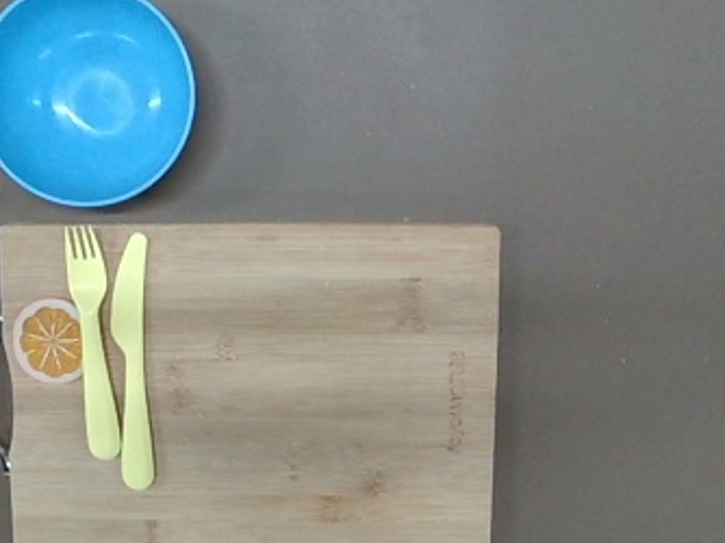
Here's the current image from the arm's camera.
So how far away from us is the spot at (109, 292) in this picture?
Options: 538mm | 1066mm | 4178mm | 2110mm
538mm
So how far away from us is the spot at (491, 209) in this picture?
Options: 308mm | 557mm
557mm
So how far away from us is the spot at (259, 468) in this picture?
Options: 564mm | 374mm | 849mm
564mm
